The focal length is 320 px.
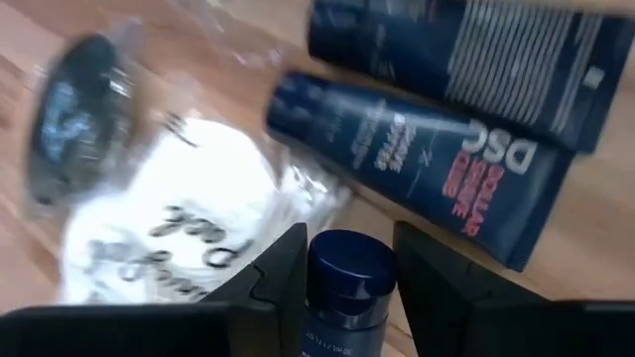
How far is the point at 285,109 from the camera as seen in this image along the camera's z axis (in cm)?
11.4

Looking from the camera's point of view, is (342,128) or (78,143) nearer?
(342,128)

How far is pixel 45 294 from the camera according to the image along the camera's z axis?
0.658 feet

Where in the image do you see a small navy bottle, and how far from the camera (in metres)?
(346,283), 0.087 metres

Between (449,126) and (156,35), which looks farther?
(156,35)

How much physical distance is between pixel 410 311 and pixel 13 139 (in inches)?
10.55

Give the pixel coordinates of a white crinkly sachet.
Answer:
[175,238]

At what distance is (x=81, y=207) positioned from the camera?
0.516ft

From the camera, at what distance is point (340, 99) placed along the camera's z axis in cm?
10.6

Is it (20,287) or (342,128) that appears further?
(20,287)

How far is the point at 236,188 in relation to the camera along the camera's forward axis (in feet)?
0.395

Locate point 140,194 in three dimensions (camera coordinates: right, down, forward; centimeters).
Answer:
(-7.4, 0.6, 12.8)

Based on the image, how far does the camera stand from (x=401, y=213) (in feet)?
0.396

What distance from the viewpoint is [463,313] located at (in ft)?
0.202

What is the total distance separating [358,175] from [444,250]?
0.039 m

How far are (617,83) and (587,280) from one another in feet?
0.193

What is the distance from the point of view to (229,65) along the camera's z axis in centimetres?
15.1

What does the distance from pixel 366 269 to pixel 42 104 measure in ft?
0.675

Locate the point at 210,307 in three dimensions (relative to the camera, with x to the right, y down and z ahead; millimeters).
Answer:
(-12, 14, 35)
